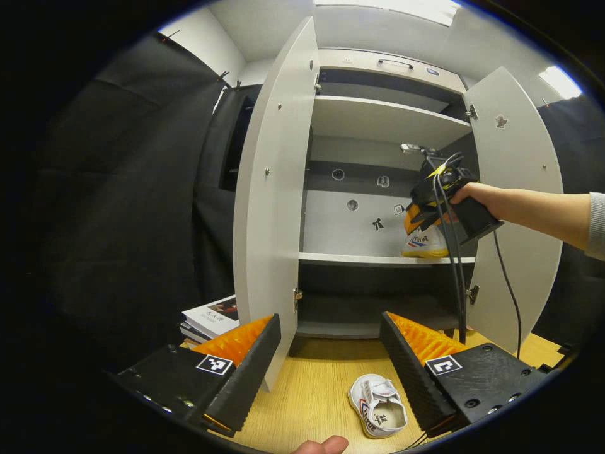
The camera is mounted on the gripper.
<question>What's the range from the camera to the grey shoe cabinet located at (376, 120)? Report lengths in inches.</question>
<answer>The estimated depth of the grey shoe cabinet located at (376, 120) from the camera is 19.4 in.</answer>
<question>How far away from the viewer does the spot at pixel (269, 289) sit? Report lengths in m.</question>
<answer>The z-distance from the camera to the spot at pixel (269, 289) is 0.244 m.</answer>
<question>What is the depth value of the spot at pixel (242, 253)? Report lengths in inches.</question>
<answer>From the lens, the spot at pixel (242, 253) is about 7.2 in away.</answer>
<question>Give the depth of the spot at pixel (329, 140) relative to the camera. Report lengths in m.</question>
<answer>In camera coordinates, the spot at pixel (329, 140) has a depth of 0.675 m.</answer>
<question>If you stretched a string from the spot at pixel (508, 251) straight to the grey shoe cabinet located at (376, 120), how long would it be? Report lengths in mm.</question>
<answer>Between the spot at pixel (508, 251) and the grey shoe cabinet located at (376, 120), the distance is 533 mm.</answer>
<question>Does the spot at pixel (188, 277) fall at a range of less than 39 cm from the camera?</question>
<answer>No.</answer>
